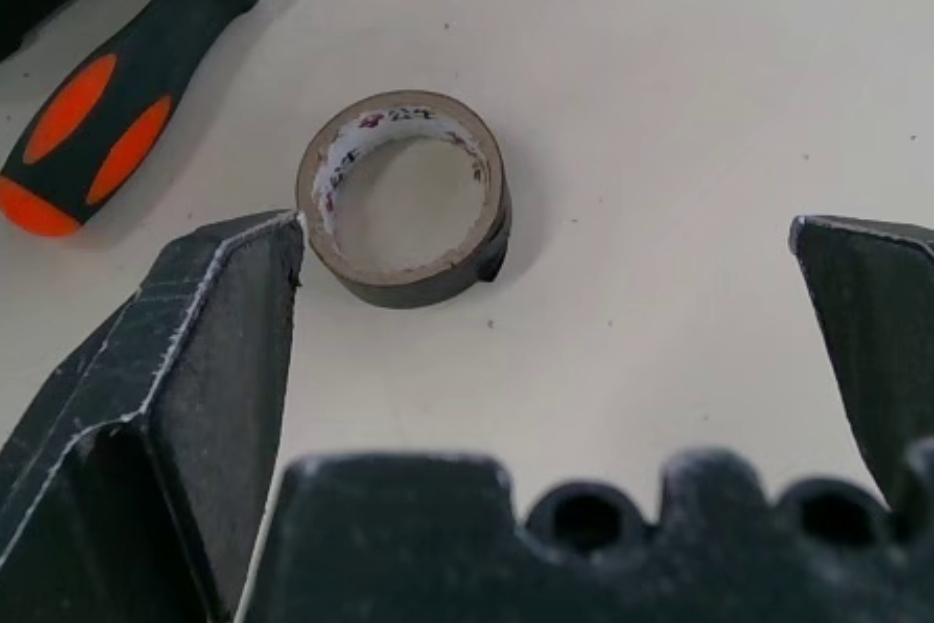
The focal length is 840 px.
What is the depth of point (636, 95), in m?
0.23
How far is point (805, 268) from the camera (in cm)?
10.6
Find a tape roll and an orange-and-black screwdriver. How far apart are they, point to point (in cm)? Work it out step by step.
Tape roll: pixel (393, 116), depth ≈ 21.1 cm
Orange-and-black screwdriver: pixel (97, 130), depth ≈ 20.8 cm
Gap across the image ≈ 7.4 cm
Depth gap = 21.1 − 20.8 = 0.3 cm
Total distance = √(gap across the image² + depth gap²) = √(7.4² + 0.3²) = 7.4 cm
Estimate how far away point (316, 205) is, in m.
0.20
